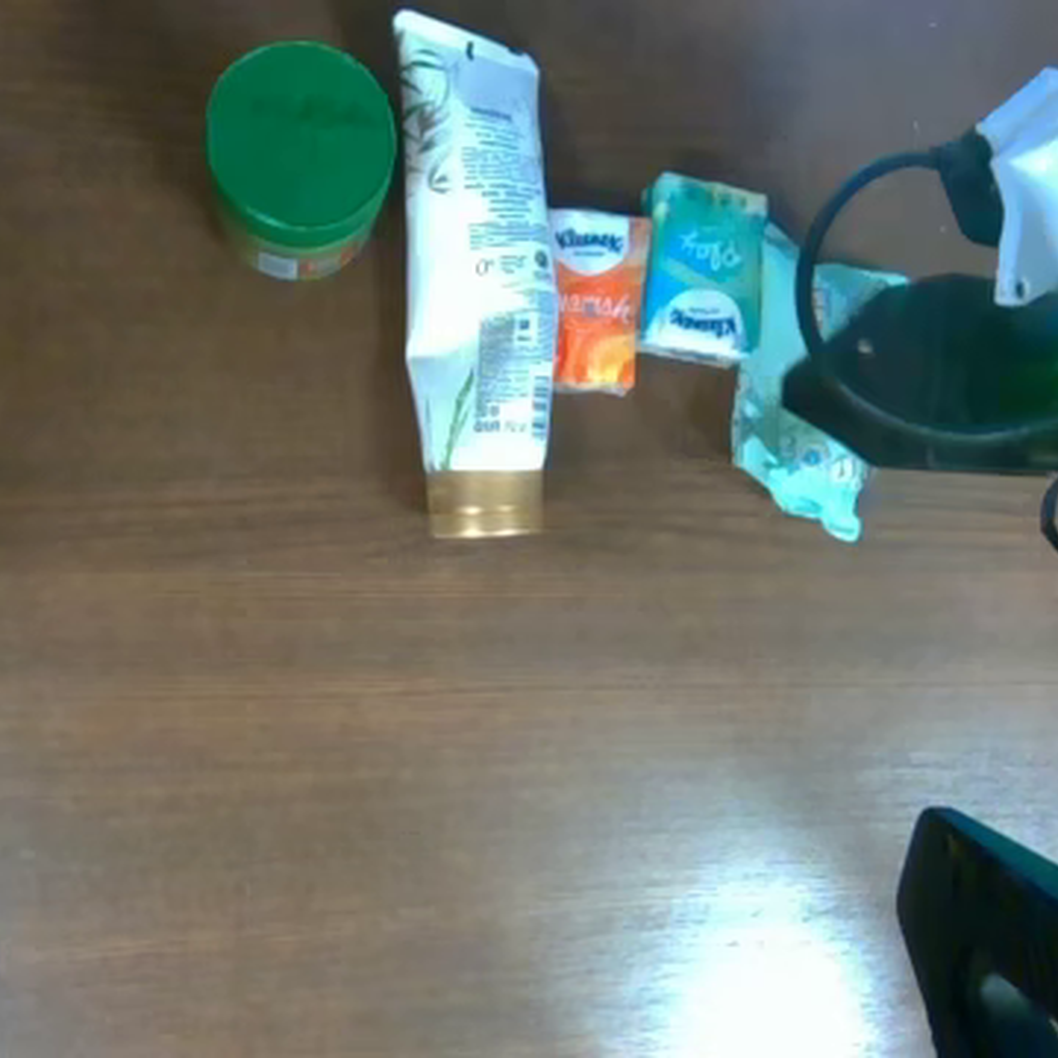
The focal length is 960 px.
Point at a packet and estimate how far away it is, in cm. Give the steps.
Location: (601, 239)
Edges: (599, 213), (599, 389)
Size in the image = 389 - 213 = 176 px
Real size ~ 7.6 cm
Depth = focal length * real size / size in the image = 960 * 7.6 / 176 = 41.5 cm
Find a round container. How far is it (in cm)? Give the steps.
Location: (301, 119)
Edges: (210, 160), (392, 160)
Size in the image = 392 - 210 = 182 px
Real size ~ 6.2 cm
Depth = focal length * real size / size in the image = 960 * 6.2 / 182 = 32.7 cm
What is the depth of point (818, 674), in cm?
45.8
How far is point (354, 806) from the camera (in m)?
0.423
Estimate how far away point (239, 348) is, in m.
0.410
